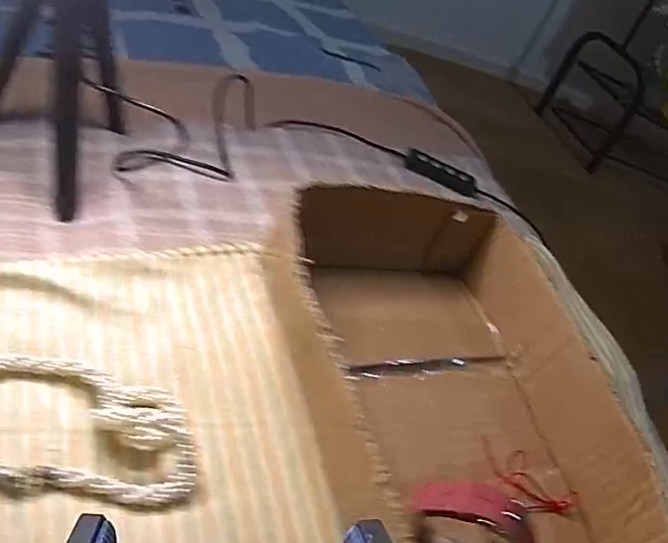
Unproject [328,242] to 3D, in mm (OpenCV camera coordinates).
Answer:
(-3, -18, 381)

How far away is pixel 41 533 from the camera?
214 millimetres

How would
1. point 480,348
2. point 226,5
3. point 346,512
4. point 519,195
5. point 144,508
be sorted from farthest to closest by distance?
1. point 519,195
2. point 226,5
3. point 480,348
4. point 346,512
5. point 144,508

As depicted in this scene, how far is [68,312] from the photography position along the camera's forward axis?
0.298 meters

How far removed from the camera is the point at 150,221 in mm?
377

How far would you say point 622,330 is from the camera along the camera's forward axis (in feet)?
4.049

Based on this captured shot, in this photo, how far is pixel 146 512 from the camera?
0.240m

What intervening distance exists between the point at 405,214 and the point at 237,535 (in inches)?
8.87

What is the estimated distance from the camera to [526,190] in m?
1.509

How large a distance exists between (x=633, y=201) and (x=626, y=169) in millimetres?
261

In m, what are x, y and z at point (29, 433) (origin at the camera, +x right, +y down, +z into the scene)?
(-0.136, 0.070, 0.245)

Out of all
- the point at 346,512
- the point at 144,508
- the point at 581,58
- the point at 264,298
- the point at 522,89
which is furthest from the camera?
the point at 522,89

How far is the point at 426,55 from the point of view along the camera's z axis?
1.991 m

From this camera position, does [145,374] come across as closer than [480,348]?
Yes

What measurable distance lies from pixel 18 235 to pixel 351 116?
0.358 m

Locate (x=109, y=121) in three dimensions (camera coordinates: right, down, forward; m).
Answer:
(-0.165, -0.119, 0.437)

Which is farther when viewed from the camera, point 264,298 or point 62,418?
point 264,298

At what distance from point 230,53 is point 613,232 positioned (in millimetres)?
1289

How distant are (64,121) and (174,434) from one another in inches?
8.03

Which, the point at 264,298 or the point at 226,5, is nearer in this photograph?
the point at 264,298

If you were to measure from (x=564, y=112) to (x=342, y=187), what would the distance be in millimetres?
2022

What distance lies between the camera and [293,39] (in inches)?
29.47

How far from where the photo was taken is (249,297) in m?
0.359
